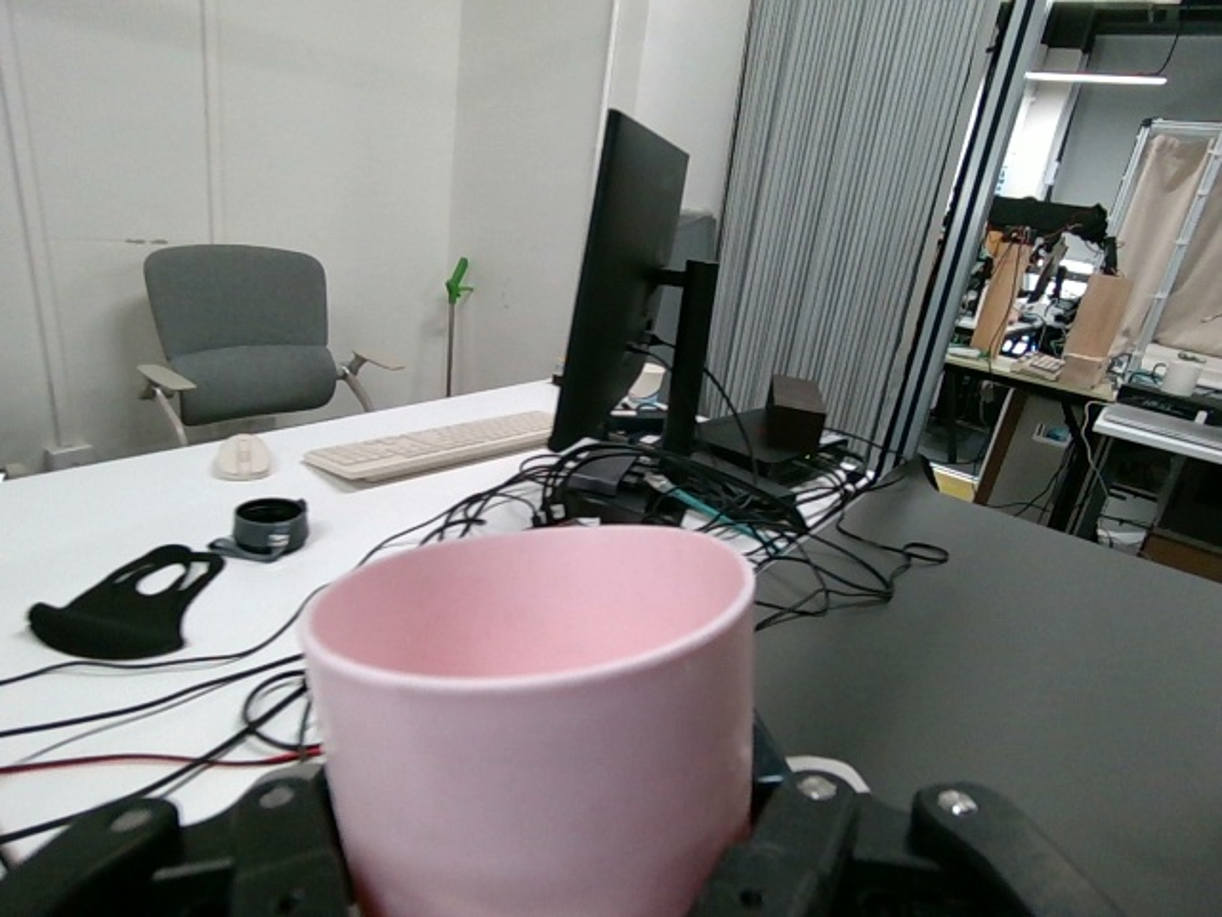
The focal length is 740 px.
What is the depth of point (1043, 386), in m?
2.386
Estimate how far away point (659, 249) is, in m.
0.946
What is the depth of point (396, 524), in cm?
86.5
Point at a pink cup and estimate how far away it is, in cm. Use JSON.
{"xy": [531, 696], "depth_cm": 8.7}
